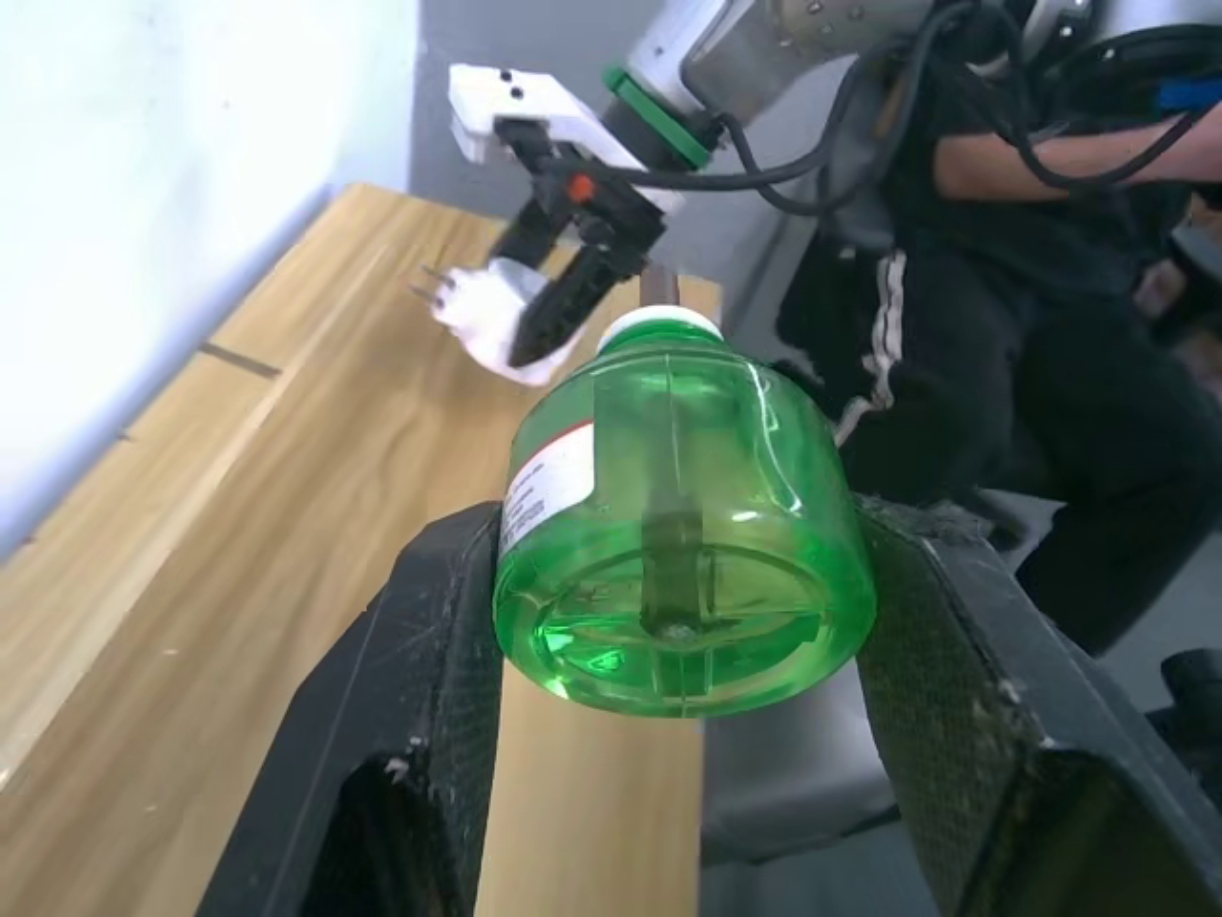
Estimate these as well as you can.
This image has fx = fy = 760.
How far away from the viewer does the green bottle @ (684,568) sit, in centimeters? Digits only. 7.8
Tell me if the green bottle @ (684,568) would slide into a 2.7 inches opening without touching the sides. yes
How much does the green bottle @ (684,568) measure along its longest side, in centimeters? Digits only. 5.8
